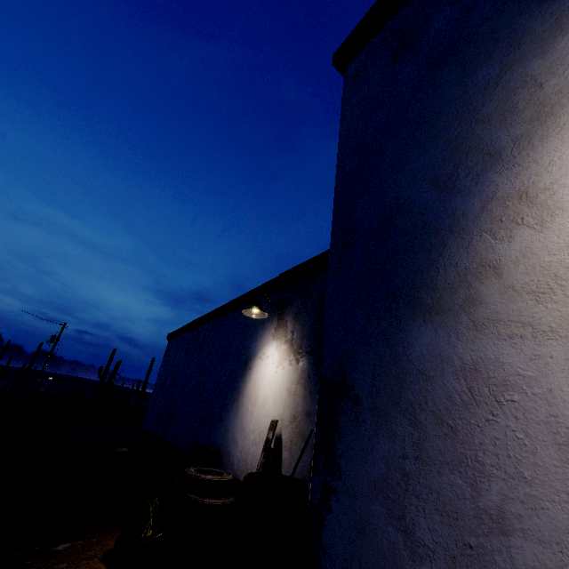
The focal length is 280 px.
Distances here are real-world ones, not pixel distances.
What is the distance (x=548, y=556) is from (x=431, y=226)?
1075 millimetres

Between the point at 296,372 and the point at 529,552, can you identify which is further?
the point at 296,372

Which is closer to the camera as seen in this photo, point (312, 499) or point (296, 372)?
point (312, 499)

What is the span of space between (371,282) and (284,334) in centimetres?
354

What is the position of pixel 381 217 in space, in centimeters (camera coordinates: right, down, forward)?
(53, -36, 154)

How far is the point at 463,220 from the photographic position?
45.1 inches

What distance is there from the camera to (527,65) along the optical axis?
1.16 metres

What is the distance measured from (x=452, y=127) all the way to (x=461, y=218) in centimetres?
53

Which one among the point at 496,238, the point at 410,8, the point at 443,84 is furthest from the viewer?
the point at 410,8

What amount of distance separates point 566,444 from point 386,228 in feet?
3.45

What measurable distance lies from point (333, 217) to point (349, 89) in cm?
134

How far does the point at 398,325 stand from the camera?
1.22m

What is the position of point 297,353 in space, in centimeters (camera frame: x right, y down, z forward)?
(20, 105, 436)

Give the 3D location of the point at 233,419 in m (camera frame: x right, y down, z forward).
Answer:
(-0.93, 2.46, 5.20)

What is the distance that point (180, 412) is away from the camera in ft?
24.8

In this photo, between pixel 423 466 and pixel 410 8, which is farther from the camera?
pixel 410 8

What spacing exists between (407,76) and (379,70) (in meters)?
0.43

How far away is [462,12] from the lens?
1607mm

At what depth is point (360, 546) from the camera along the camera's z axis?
1020 millimetres

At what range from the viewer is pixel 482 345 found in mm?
935

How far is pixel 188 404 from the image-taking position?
23.8 ft

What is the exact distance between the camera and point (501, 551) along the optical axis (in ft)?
2.40

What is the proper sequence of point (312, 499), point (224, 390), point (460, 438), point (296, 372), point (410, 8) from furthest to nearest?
point (224, 390) > point (296, 372) > point (410, 8) > point (312, 499) > point (460, 438)
